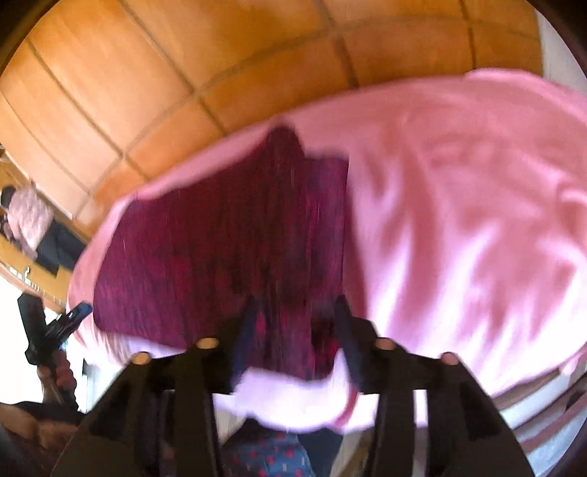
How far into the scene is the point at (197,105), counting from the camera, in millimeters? 520
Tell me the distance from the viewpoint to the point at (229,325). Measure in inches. 3.5
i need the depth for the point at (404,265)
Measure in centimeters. 20.2
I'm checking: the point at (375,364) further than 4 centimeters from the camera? Yes.
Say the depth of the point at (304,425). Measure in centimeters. 18.1
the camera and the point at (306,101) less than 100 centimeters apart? Yes.
